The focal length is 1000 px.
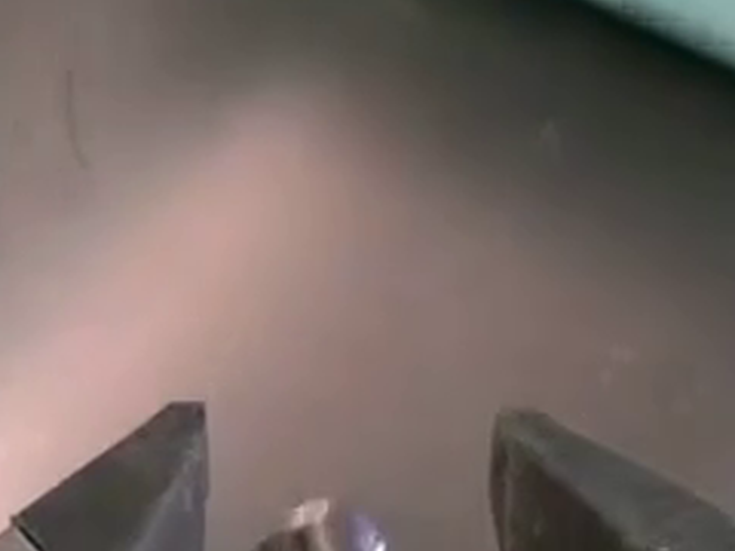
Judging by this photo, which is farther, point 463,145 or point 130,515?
point 463,145

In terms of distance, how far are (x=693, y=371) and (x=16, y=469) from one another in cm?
11.7

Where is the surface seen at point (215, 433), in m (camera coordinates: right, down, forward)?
(-0.024, 0.024, 0.151)

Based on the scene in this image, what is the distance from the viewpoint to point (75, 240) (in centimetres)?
16.2

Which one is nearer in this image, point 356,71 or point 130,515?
point 130,515

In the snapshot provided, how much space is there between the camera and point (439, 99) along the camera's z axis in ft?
0.646

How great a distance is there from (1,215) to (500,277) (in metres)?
0.087

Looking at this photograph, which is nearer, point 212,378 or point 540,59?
point 212,378

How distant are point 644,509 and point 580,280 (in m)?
0.107

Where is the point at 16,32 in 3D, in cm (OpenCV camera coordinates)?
(-6.5, -4.5, 17.8)

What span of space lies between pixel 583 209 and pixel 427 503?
0.225ft

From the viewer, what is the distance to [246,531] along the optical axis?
0.146 meters

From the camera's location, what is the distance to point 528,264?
184mm

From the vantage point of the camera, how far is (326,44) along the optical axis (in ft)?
0.644

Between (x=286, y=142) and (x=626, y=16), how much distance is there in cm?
8.5

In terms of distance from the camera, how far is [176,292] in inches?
6.42

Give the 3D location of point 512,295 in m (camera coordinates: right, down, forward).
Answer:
(0.025, 0.004, 0.180)

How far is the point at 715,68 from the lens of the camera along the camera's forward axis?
0.220 meters

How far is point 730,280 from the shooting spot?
0.637 ft

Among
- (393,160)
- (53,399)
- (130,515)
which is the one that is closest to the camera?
(130,515)

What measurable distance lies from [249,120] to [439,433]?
0.220 feet

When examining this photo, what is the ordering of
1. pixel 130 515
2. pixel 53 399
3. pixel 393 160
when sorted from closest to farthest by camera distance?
1. pixel 130 515
2. pixel 53 399
3. pixel 393 160

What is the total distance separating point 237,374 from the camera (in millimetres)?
158
